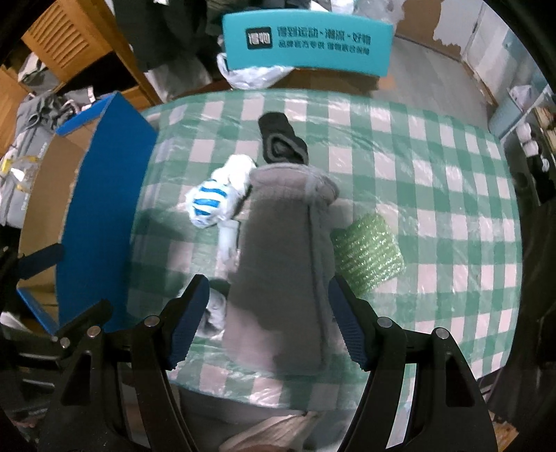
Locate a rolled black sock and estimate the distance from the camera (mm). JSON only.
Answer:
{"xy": [281, 143], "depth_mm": 218}

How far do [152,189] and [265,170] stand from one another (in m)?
0.164

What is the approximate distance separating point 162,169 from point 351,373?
1.104ft

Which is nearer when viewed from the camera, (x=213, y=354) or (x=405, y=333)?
(x=405, y=333)

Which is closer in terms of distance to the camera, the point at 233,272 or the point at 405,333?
the point at 405,333

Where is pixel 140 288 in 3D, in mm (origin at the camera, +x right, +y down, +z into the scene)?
(-159, 78, 223)

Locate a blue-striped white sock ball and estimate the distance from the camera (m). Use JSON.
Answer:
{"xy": [212, 202], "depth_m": 0.201}

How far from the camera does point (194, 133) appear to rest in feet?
0.882

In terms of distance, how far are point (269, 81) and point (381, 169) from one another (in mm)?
303

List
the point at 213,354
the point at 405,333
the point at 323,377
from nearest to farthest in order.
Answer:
the point at 405,333 → the point at 323,377 → the point at 213,354

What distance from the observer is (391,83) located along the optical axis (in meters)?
0.416

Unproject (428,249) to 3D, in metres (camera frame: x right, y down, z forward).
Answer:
(0.197, 0.030, 0.210)

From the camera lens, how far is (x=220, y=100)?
27.5 centimetres

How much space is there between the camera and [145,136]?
25.8 centimetres

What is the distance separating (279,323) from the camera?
182 millimetres

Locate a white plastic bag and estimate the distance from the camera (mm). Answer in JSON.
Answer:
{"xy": [254, 73], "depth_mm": 370}

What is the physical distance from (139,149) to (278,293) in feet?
0.868

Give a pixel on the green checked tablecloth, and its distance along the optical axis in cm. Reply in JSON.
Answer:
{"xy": [417, 167], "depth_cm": 23.1}

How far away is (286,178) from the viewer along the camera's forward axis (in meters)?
0.190

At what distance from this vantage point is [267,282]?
18.6cm

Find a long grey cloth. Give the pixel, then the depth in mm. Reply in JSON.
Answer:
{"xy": [285, 264], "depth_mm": 188}

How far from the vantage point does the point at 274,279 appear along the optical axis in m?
0.186
